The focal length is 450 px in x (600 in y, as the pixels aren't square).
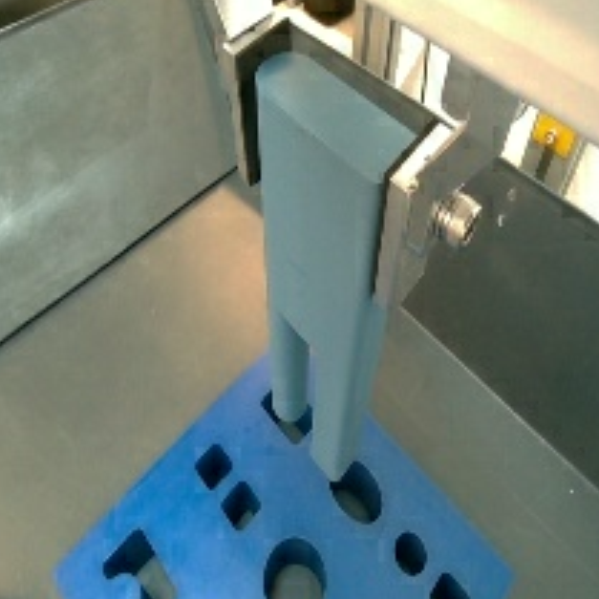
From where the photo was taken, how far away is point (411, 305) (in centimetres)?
47.3

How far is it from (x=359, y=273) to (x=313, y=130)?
0.108 feet

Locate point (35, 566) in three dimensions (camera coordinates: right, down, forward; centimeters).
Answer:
(-21.3, 16.2, 35.6)

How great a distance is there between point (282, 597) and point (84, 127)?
1.397 ft

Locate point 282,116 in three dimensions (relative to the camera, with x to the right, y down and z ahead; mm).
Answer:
(-5, -38, 126)

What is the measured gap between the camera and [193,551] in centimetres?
31.7

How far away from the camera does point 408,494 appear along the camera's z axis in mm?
335

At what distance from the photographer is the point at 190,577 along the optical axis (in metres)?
0.308

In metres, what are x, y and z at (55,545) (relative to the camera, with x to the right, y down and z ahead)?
(-0.201, 0.153, 0.363)

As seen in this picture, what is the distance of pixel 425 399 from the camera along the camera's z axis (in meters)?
0.428

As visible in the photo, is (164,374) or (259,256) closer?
(164,374)

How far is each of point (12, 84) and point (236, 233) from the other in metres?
0.260

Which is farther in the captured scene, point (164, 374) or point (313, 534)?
point (164, 374)

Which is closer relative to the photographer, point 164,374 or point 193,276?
point 164,374

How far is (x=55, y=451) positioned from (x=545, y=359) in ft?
1.447

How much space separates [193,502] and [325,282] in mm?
240

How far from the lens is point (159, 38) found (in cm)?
54.7

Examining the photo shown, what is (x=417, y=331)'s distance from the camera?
18.47 inches

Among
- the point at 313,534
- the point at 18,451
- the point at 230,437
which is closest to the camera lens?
the point at 313,534

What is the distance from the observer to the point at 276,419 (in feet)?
1.333

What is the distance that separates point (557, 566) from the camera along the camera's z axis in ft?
1.158

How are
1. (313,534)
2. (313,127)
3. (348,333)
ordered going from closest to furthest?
(313,127), (348,333), (313,534)
